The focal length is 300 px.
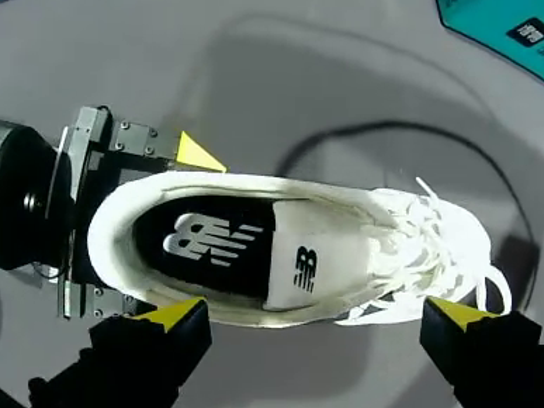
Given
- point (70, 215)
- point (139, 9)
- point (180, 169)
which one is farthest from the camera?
point (139, 9)

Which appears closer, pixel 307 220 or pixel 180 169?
pixel 307 220

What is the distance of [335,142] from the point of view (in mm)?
244

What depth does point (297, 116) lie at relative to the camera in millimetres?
240

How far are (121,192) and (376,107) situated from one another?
0.741ft

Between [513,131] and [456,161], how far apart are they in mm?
133

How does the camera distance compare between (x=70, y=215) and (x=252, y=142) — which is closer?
(x=70, y=215)

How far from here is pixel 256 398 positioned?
22.2 cm

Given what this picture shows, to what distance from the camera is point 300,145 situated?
9.41 inches

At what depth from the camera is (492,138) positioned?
0.909 feet

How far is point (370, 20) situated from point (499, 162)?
0.225 meters

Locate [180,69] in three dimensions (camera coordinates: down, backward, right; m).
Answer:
(-0.111, -0.226, -0.080)

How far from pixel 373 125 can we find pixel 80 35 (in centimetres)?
29.7

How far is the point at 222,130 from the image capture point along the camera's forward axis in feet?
0.753

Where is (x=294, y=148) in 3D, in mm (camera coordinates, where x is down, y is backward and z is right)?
(-45, -238, 18)

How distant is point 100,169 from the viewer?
8.36 inches

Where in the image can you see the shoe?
[283,253]

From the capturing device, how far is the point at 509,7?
19.7 centimetres
